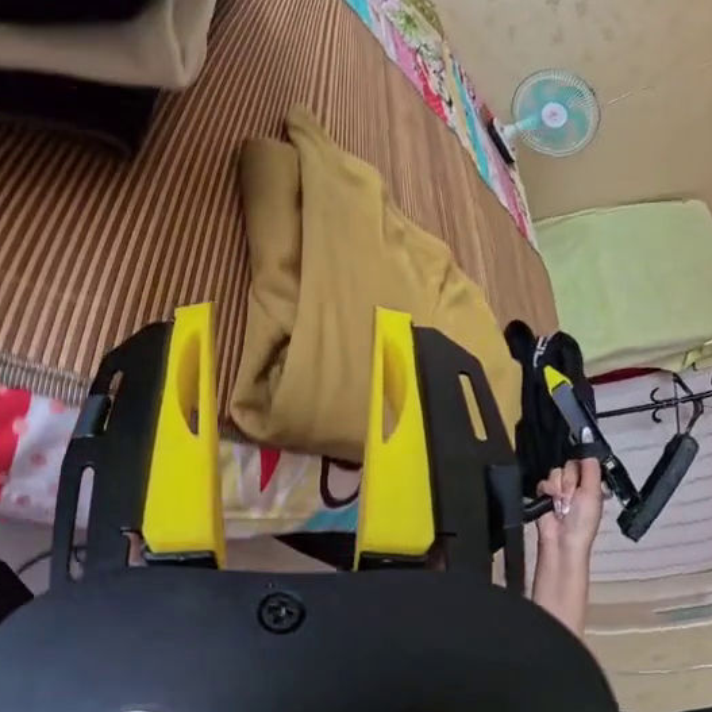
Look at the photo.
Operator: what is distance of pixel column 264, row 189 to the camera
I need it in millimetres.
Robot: 266mm
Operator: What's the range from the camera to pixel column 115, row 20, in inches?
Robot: 3.9in
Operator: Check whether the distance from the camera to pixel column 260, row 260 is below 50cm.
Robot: yes
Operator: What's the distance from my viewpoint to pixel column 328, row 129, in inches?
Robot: 15.7in
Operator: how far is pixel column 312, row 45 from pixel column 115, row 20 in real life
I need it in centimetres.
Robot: 43.7cm
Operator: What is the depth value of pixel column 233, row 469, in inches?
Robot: 9.1in
